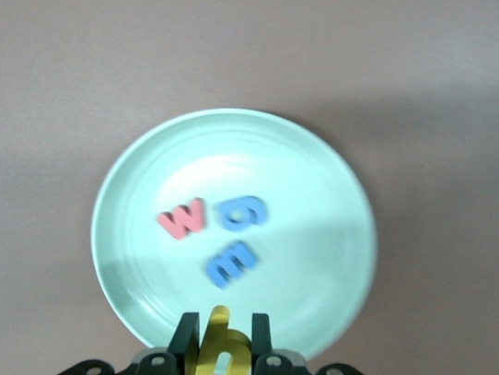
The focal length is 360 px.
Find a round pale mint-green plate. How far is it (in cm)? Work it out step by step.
Pixel: (312, 246)
Edge pixels: (93, 219), (376, 242)
Size in the image = sqrt((376 - 93)**2 + (242 - 219)**2) = 284 px
Real size ~ 19.7 cm
Distance from the camera = focal length * real size / size in the image = 360 * 19.7 / 284 = 25.0 cm
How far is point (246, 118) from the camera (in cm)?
23.3
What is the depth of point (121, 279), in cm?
27.0
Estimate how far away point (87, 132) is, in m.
0.261
